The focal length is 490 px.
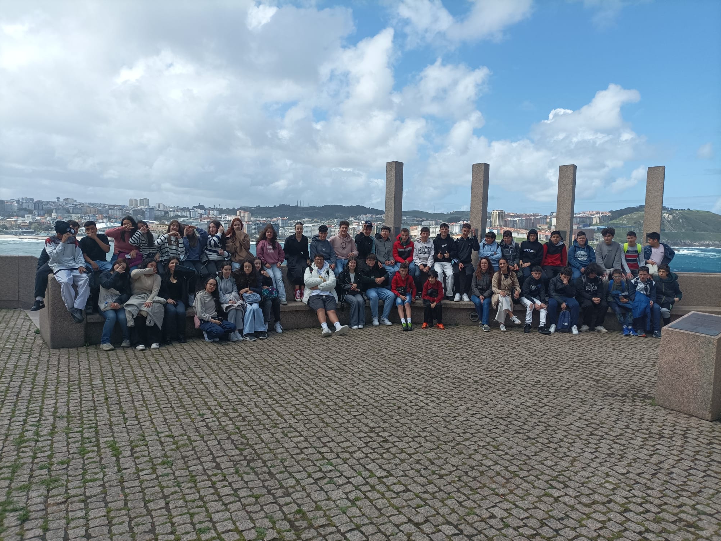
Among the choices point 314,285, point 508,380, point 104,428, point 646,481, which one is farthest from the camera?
point 314,285

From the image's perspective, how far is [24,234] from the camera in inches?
481

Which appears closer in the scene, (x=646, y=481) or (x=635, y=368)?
(x=646, y=481)

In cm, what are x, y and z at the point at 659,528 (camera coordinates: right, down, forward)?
(211, 183, 349)

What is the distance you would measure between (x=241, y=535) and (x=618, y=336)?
28.8 ft

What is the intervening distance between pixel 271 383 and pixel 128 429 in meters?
1.90

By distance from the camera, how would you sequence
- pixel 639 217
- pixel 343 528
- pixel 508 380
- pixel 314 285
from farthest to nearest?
1. pixel 639 217
2. pixel 314 285
3. pixel 508 380
4. pixel 343 528

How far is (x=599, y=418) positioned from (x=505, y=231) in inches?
232

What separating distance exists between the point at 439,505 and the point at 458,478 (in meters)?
0.44

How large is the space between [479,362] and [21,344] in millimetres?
7492

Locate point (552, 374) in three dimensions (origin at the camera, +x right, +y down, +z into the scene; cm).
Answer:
(277, 150, 714)

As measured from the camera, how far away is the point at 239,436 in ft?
15.7

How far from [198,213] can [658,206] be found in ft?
36.0

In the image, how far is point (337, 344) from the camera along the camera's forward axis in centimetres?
869

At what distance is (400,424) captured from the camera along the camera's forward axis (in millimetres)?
5195

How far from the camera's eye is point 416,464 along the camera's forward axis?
4320 millimetres

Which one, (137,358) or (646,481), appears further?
(137,358)

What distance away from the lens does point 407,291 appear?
34.0ft

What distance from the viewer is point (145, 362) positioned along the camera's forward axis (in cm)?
724

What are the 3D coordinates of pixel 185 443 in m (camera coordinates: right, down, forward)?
(-1.64, 1.62, 4.61)

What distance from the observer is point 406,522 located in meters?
3.50

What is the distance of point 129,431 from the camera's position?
4.86 metres

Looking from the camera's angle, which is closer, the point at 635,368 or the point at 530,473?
the point at 530,473
